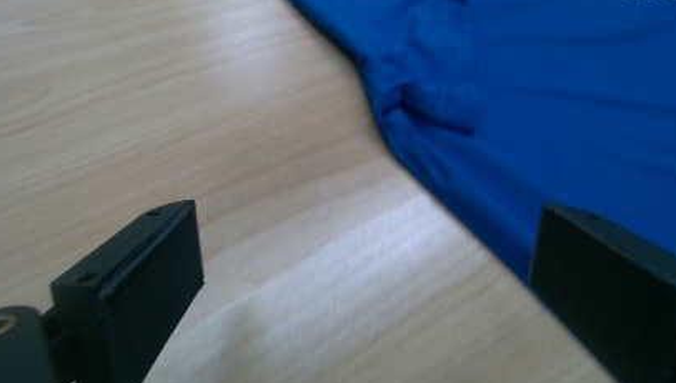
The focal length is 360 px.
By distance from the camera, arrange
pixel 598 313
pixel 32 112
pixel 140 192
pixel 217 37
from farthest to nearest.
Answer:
1. pixel 217 37
2. pixel 32 112
3. pixel 140 192
4. pixel 598 313

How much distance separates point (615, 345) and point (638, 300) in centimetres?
1.1

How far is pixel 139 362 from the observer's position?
0.212ft

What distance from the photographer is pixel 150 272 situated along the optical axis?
0.067 m

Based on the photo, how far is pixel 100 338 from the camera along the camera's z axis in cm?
5.6

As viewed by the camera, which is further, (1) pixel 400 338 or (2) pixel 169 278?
(1) pixel 400 338

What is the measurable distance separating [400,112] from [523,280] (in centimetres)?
8.7

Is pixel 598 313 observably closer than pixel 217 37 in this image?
Yes

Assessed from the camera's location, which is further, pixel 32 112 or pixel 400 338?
pixel 32 112

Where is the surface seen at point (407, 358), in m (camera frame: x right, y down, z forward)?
(0.023, 0.055, 0.119)

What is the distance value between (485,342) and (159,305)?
0.344ft

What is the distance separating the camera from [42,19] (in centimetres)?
20.4

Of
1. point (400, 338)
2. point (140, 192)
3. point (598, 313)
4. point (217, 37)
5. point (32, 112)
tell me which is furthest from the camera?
point (217, 37)

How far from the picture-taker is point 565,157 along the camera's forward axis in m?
0.165

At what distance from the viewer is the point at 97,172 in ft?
0.496

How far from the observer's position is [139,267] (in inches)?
2.50

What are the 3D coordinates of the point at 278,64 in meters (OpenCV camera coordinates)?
(-0.031, -0.068, 0.192)

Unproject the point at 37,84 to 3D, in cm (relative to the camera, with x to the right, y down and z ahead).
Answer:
(-14.9, -5.3, 17.7)

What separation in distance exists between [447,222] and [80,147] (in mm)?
162

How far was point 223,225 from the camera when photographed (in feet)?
0.463

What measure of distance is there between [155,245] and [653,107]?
23.5 centimetres

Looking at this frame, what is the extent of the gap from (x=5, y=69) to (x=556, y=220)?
0.818ft

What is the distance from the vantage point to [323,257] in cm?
13.6
